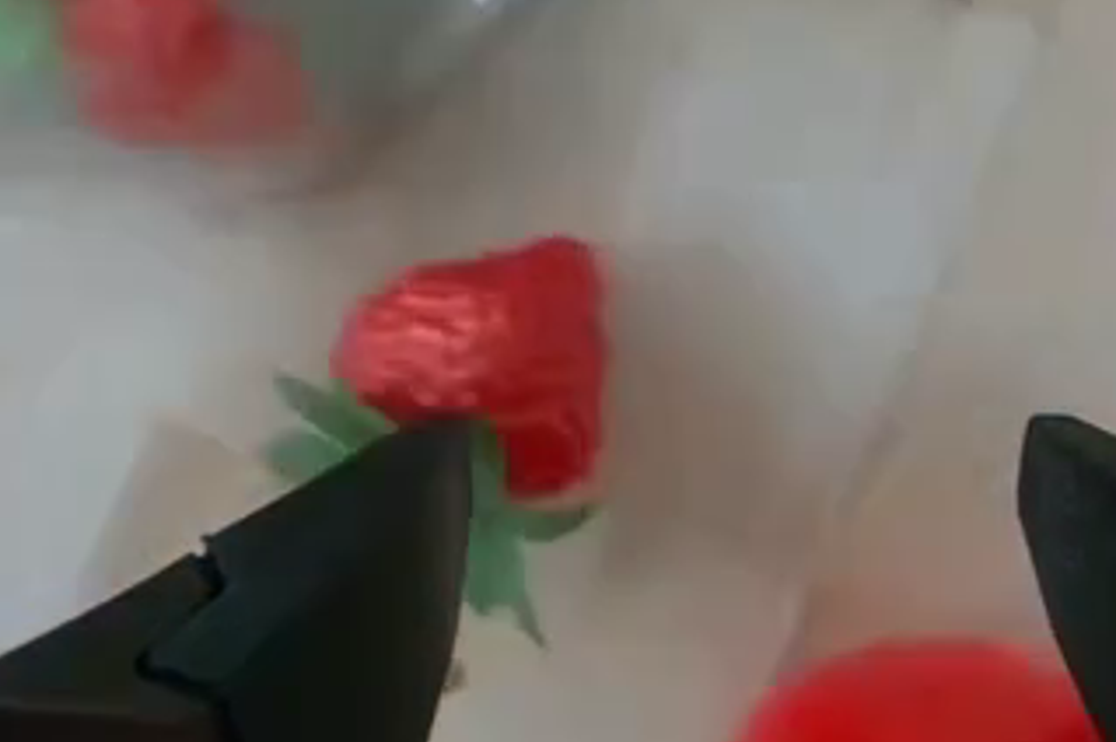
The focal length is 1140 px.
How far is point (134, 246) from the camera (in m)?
0.150
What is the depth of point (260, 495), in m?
0.149
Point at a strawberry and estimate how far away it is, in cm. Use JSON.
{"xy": [477, 337], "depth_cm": 12.2}
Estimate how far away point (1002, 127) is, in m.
0.150
